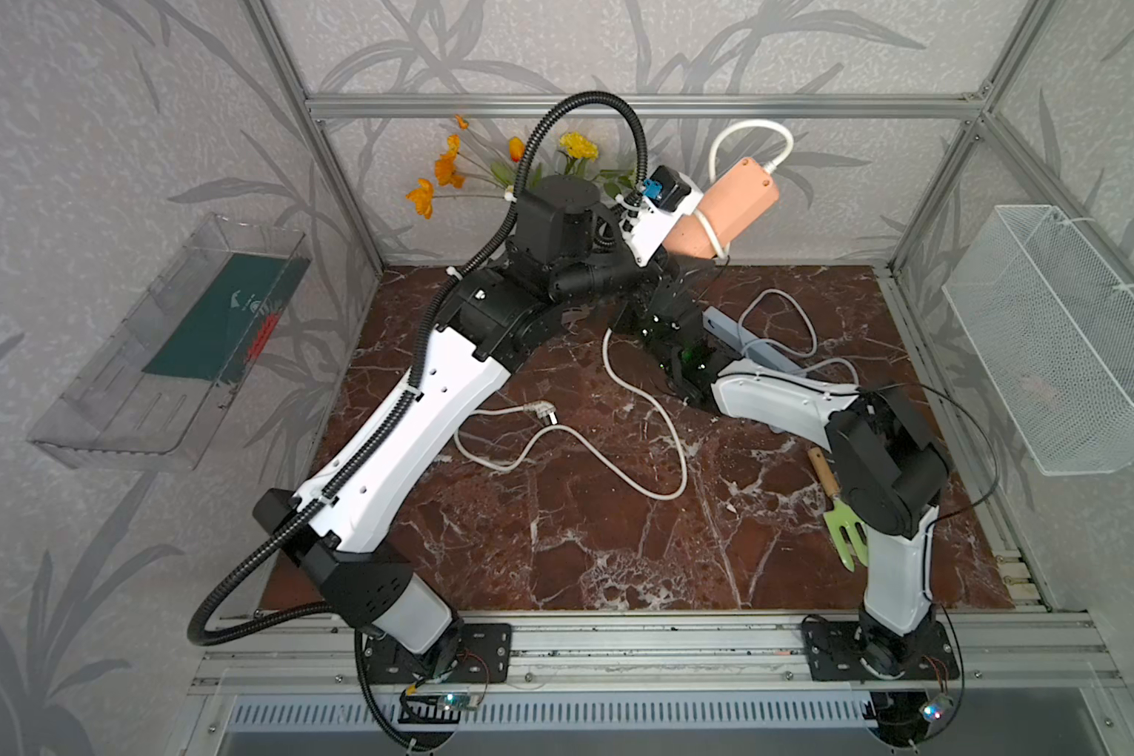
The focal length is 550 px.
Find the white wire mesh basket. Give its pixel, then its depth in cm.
(1096, 393), 62.3 cm
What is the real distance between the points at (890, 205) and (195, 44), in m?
1.24
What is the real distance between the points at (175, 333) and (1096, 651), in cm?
132.0
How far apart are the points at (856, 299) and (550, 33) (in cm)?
80.5
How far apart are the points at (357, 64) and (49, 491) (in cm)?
71.5
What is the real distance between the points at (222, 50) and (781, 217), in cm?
102.6
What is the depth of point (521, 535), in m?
0.86
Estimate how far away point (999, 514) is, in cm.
90.8
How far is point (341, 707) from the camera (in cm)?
71.5
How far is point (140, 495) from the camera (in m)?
0.66
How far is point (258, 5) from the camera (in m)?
0.82
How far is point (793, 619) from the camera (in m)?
0.80
